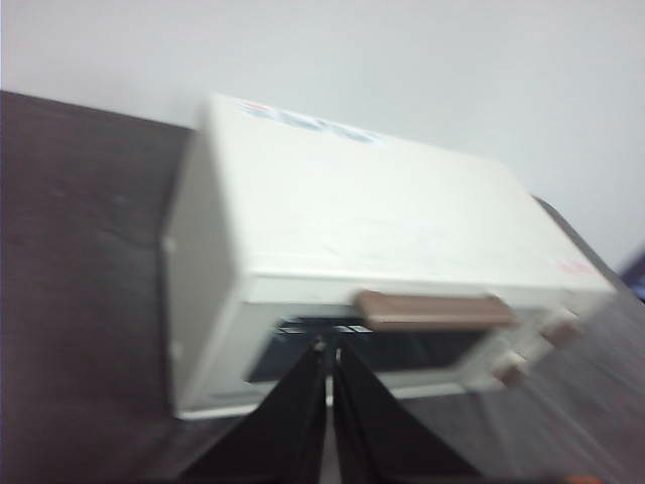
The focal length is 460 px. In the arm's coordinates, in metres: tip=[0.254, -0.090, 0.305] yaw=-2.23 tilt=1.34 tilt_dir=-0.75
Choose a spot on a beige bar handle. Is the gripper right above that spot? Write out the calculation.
Beige bar handle: pixel (386, 312)
Spot straight below the gripper: below the picture
Gap right in the picture ≈ 0.072 m
Gap up in the picture ≈ 0.123 m
Picture right, in the arm's axes = (cos(yaw), sin(yaw)) = (cos(-2.23), sin(-2.23)) = (-0.612, -0.790)
Picture up, in the arm's axes = (-sin(yaw), cos(yaw)) = (0.790, -0.612)
Move = gap right × picture right + gap up × picture up = 0.072 × (-0.612, -0.790) + 0.123 × (0.790, -0.612) = (0.053, -0.132) m
Goal = tip + move = (0.254, -0.090) + (0.053, -0.132) = (0.307, -0.222) m
Distance to move = √(0.053² + (-0.132)²) = 0.142 m
Lined up (within 0.02 m)? 0.142 ≥ 0.02, so no
